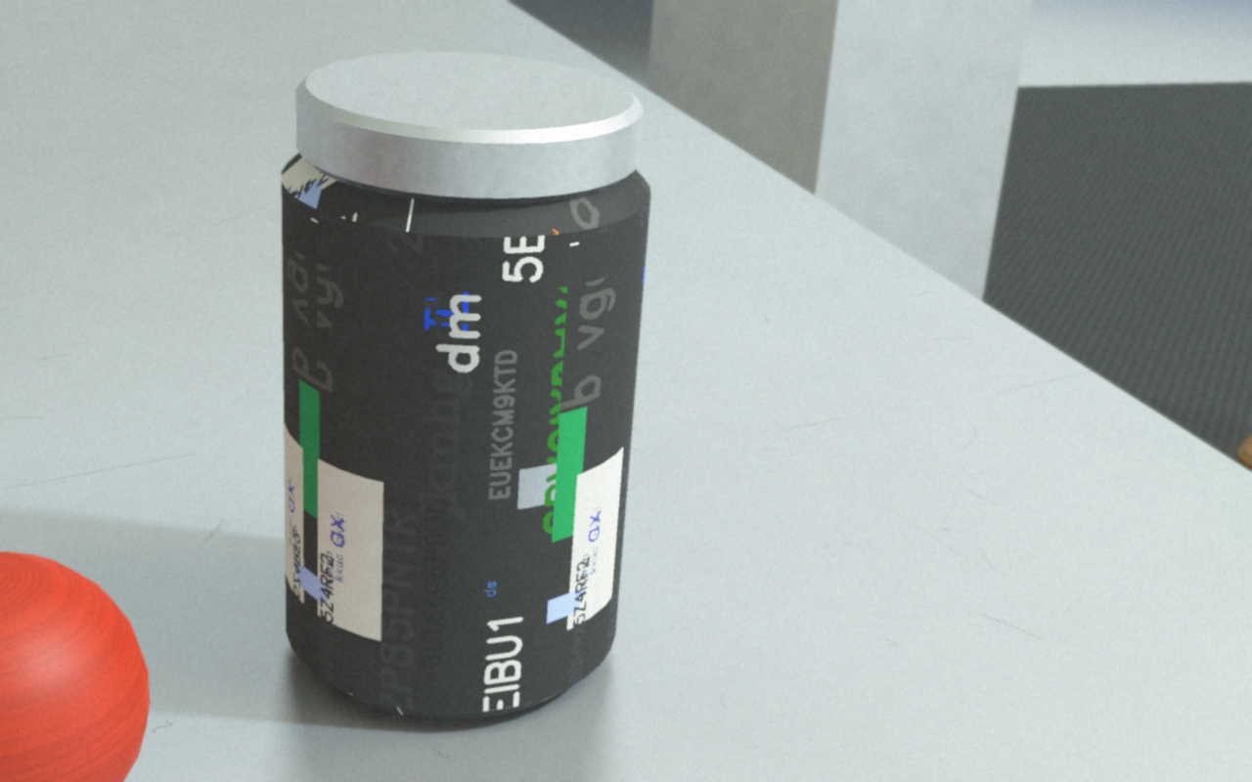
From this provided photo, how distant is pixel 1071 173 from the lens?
14.640 feet

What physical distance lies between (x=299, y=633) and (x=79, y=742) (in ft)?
0.267

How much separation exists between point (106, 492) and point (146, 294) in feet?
0.517

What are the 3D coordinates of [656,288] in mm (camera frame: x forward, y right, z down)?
(650, 12, -40)

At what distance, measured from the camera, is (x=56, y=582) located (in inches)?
12.44

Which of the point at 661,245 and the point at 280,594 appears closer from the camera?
the point at 280,594

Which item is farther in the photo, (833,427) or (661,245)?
(661,245)

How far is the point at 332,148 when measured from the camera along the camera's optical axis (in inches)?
13.04

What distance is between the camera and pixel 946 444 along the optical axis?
53.5 cm

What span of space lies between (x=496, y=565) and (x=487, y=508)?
14mm

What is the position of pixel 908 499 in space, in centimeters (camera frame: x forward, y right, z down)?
(49.6, 8.4, 3.2)

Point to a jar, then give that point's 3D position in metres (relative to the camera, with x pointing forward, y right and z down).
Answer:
(459,375), at (0.336, -0.034, -0.003)

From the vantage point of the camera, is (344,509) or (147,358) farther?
(147,358)

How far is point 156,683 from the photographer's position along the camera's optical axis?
0.381m

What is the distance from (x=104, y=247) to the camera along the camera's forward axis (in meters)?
0.648

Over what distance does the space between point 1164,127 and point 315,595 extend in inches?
198.28

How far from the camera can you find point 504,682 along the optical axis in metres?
0.368

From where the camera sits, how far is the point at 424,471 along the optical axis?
34.5 cm
